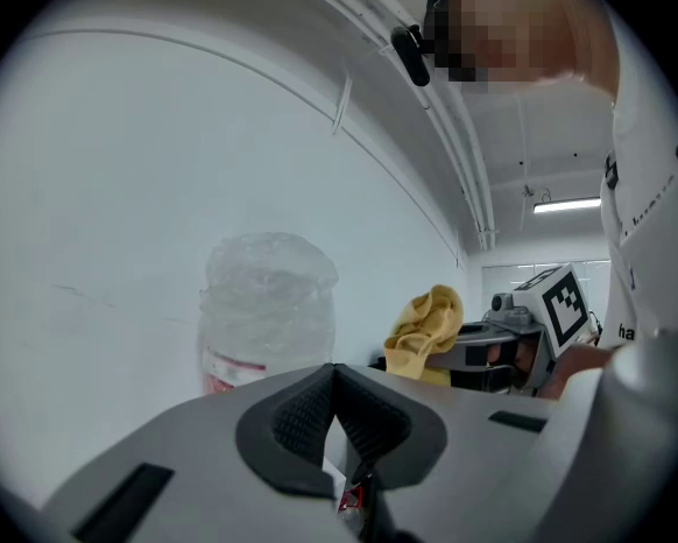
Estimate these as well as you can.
<question>Depth reading at the spot at pixel [273, 166]?</question>
<answer>Roughly 19.8 in.</answer>
<question>between the spot at pixel [389, 321] and the spot at pixel [242, 288] which is further from camera</question>
<answer>The spot at pixel [389, 321].</answer>
<question>Determine the distance from the spot at pixel [329, 197] to the spot at pixel [372, 226].</question>
<answer>Roughly 10.9 in.</answer>
<question>If I'm looking through this camera, how far away is the spot at pixel [329, 197]?</question>
<answer>Roughly 26.0 in.</answer>
<question>Could you figure out which of the spot at pixel [478, 293] and the spot at pixel [372, 226] is farther away?</question>
<answer>The spot at pixel [478, 293].</answer>
<question>Find the distance between the spot at pixel [364, 191] and the camera.</question>
<answer>Roughly 32.5 in.</answer>
<question>The spot at pixel [389, 321] is how far from the spot at pixel [242, 288]?</question>
<answer>Roughly 32.4 in.</answer>
